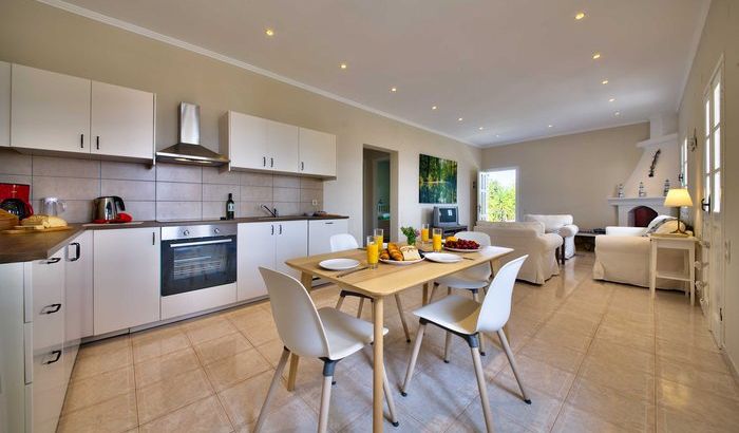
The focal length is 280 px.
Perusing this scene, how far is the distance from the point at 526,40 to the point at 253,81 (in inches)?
118

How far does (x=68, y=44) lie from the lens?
90.4 inches

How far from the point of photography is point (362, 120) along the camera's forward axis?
4.54 metres

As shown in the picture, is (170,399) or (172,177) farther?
(172,177)

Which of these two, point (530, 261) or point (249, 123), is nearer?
point (249, 123)

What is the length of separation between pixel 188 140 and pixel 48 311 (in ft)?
6.57

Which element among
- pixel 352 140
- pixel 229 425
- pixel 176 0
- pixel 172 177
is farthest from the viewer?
pixel 352 140

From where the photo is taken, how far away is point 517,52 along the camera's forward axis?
2.99 metres

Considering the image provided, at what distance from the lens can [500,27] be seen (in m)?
2.59

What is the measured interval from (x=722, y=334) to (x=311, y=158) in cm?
388

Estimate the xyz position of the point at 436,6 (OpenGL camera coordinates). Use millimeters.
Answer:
(558, 1743, -2312)

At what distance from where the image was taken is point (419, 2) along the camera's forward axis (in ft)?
7.45

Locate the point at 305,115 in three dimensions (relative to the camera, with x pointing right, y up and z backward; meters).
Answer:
(-0.87, 1.37, -3.79)

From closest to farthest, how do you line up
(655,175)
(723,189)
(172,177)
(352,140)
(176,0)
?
(723,189) → (176,0) → (172,177) → (352,140) → (655,175)

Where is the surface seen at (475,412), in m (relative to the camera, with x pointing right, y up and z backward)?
(0.54, -0.99, -1.41)

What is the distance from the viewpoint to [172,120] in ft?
8.98

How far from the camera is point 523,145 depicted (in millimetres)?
7117

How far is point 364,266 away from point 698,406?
1.88 meters

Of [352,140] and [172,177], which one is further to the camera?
[352,140]

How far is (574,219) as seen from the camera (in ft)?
20.9

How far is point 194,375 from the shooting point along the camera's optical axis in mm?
1731

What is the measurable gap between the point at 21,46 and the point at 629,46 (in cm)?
549

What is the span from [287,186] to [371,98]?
6.23ft
